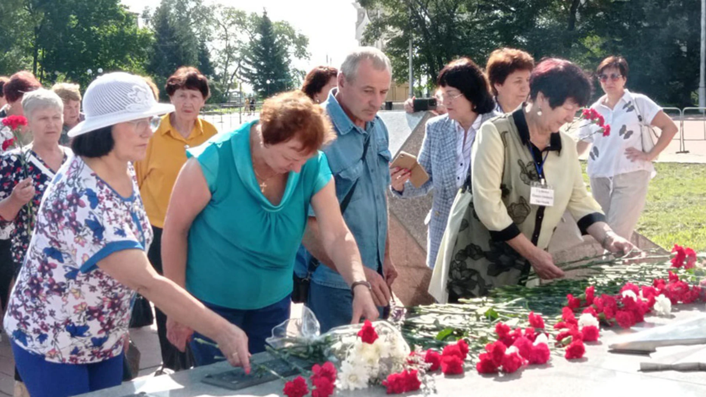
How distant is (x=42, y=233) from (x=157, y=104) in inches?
19.8

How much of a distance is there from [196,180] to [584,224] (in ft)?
5.60

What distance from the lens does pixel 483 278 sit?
352cm

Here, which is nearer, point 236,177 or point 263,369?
point 263,369

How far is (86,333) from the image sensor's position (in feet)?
8.66

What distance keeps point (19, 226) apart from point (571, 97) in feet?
9.13

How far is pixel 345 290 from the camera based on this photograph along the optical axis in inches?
138

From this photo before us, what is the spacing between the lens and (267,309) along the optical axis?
3074mm

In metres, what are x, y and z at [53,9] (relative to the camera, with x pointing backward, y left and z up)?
(-57.00, 19.10, 12.08)

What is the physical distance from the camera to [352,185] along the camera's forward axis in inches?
140

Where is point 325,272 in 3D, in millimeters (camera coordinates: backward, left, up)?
(-3543, 110, -293)

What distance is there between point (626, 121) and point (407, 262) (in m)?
1.81

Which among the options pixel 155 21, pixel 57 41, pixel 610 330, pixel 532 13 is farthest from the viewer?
pixel 155 21

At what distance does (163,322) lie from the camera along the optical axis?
4.64 m

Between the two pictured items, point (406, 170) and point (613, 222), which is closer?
point (406, 170)

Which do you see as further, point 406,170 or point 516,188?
point 406,170

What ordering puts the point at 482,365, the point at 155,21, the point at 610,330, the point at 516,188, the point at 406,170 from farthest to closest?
the point at 155,21
the point at 406,170
the point at 516,188
the point at 610,330
the point at 482,365

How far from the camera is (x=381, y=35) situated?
50.8 metres

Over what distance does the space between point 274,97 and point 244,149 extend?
199 millimetres

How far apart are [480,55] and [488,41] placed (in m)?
1.09

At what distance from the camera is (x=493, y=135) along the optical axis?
3434mm

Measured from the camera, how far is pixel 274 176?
2947 mm

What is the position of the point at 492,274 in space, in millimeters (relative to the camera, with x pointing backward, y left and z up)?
(-3514, -547, -297)
